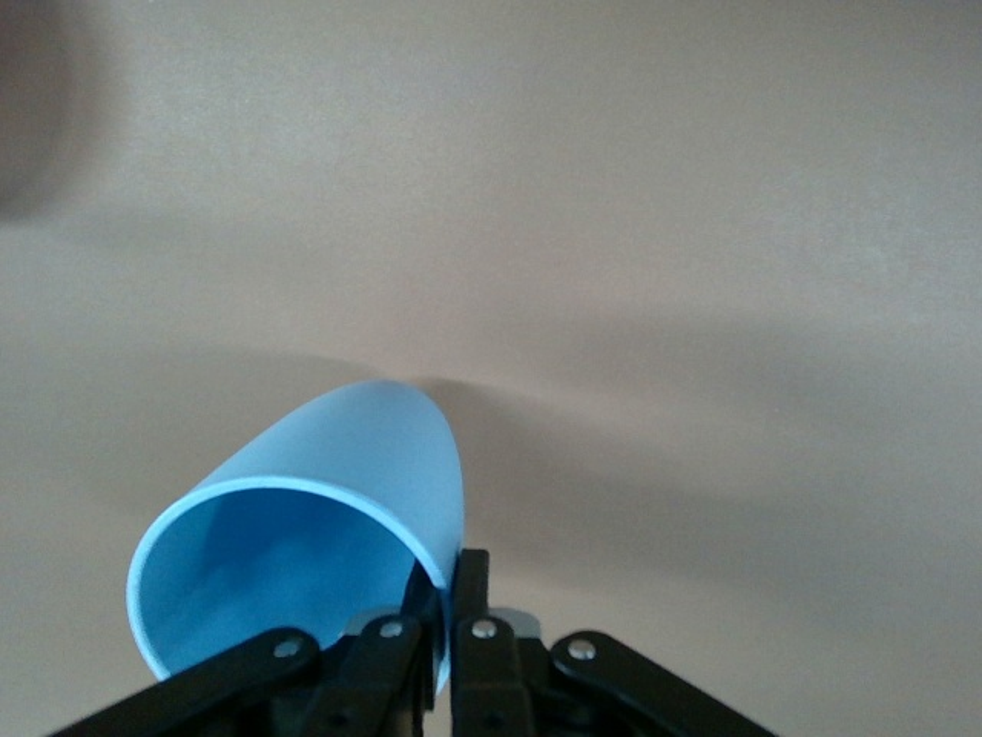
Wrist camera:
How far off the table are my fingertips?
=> about 0.114 metres
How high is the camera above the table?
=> about 0.259 metres
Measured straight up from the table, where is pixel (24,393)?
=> about 0.000 metres
